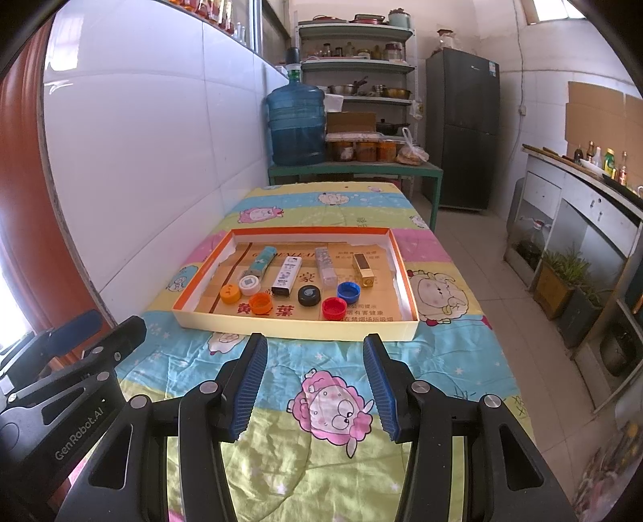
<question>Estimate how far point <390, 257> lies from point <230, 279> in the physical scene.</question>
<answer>26.0 cm</answer>
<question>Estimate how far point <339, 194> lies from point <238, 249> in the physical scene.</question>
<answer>37.2 cm</answer>
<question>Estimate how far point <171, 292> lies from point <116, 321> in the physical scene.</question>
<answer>11.1 cm</answer>
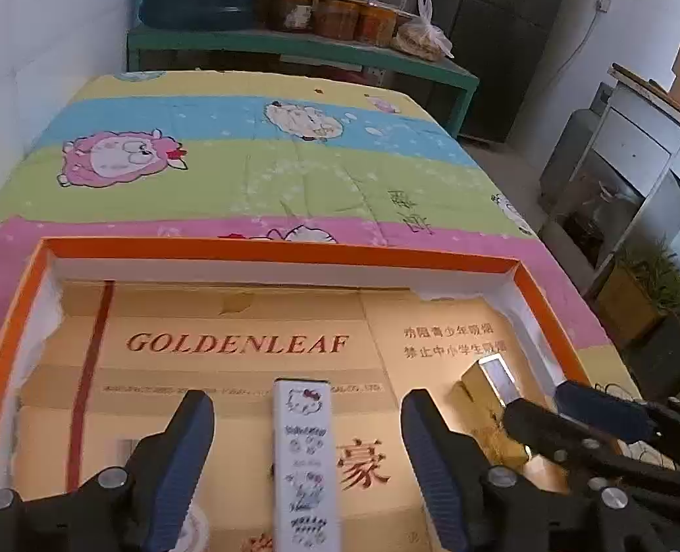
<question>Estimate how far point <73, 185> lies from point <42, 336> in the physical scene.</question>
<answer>15.5 cm</answer>
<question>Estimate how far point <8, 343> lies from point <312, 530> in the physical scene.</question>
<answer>15.1 cm</answer>
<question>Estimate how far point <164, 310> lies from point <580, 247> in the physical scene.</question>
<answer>147.9 cm</answer>
